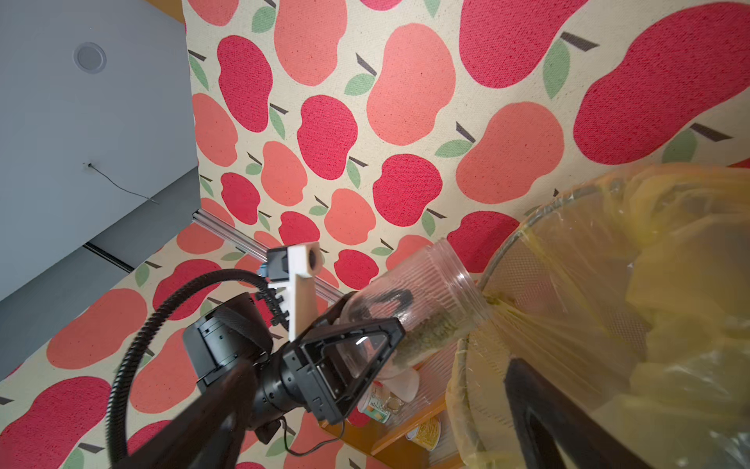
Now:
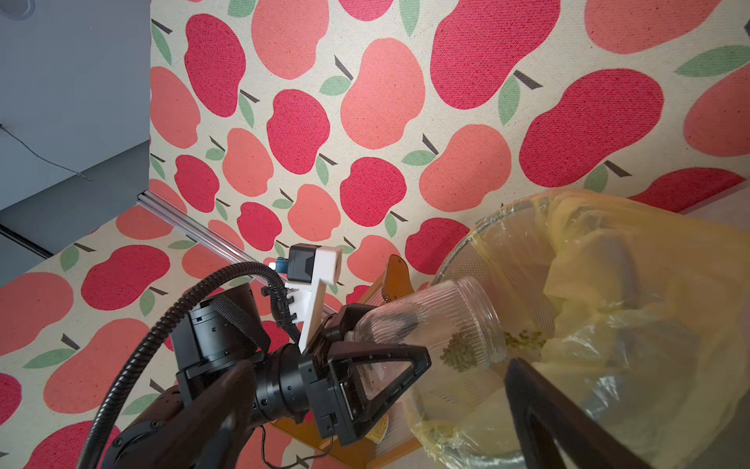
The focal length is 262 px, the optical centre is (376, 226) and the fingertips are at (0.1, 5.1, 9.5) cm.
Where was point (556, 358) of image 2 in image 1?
[655, 391]
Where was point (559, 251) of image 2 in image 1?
[644, 246]
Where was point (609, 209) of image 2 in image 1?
[724, 186]
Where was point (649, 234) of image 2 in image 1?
out of view
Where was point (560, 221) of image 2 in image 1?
[644, 206]
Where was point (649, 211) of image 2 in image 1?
out of view
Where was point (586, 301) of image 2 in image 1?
[699, 316]
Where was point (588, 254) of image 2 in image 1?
[694, 251]
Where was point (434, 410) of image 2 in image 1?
[493, 438]
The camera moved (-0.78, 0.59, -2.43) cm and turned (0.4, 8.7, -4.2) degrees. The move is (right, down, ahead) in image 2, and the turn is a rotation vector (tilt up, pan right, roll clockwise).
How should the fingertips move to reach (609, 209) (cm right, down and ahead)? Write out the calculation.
In image 1: (724, 186)
Lens distortion: small
Without the rotation = (724, 186) rotated by (-0.4, -8.7, 4.2) degrees = (633, 214)
Shift in x = 633 - 609 = 24 px
Pixels from centre = 633 - 376 = 257 px
Depth = (focal length · move right - pixels from centre · move ahead) / shift = (262 · (-0.78) - 257 · (-2.43)) / 24 = (-204.36 - (-624.51)) / 24 = 420.15 / 24 = 17.5 cm
Right of the camera = (x - centre x) · depth / focal length = (609 - 376) · 17.5 / 262 = 15.6 cm
Down from the camera = (y - centre y) · depth / focal length = (209 - 226) · 17.5 / 262 = -1.1 cm
From the fingertips = (right, down, depth) - fingertips = (15.6, -1.1, 17.5) - (0.1, 5.1, 9.5) = (15.5, -6.2, 8.0) cm
If I closed now, would that point be between the fingertips? no
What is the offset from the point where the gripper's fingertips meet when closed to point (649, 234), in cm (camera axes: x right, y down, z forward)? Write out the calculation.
In image 1: out of view, so can't triangulate
Depth ≈ 16.8 cm
Right of the camera = (x - centre x) · depth / focal length = (649 - 376) · 16.8 / 262 = 17.5 cm
Down from the camera = (y - centre y) · depth / focal length = (234 - 226) · 16.8 / 262 = 0.5 cm
From the fingertips = (right, down, depth) - fingertips = (17.5, 0.5, 16.8) - (0.1, 5.1, 9.5) = (17.4, -4.6, 7.3) cm
If I closed now, would that point be between the fingertips? no
